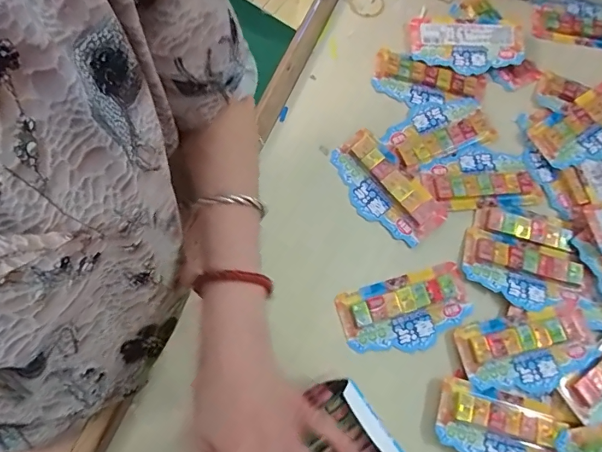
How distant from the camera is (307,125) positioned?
1.720ft

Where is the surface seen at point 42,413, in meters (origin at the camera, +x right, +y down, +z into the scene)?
(-0.205, 0.148, 0.347)

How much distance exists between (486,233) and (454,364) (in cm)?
15.2

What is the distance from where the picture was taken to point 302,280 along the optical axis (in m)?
0.617

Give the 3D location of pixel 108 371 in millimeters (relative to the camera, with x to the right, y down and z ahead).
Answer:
(-164, 124, 372)

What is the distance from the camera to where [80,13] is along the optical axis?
192mm

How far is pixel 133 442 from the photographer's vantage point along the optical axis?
438mm

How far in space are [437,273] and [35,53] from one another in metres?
0.424

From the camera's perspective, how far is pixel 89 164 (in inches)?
8.51

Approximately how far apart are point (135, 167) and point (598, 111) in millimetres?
564

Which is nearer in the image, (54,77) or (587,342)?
(54,77)

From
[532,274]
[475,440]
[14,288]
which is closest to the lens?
[14,288]

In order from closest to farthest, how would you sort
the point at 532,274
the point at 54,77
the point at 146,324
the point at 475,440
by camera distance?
the point at 54,77 → the point at 146,324 → the point at 475,440 → the point at 532,274

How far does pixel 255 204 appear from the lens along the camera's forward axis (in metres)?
0.347

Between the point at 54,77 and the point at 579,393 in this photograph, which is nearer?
the point at 54,77

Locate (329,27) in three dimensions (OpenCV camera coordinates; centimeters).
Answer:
(3.7, -25.9, 56.9)

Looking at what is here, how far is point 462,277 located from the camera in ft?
1.601

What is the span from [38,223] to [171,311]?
0.195m

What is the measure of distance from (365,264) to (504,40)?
341 millimetres

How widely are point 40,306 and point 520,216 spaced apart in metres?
0.484

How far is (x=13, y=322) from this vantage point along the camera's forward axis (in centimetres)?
22.2

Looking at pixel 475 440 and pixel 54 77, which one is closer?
pixel 54 77

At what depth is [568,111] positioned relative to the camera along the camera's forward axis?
0.544m
